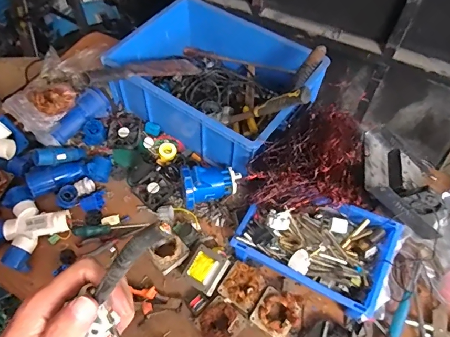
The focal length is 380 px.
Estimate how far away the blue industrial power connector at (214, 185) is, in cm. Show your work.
Endpoints: (181, 177), (241, 177)
Real size ≈ 14.3 cm
Size in pixels = 241 - 181 = 60 px
Distance from the camera = focal length · real size / size in pixels = 380 · 14.3 / 60 = 90.6 cm
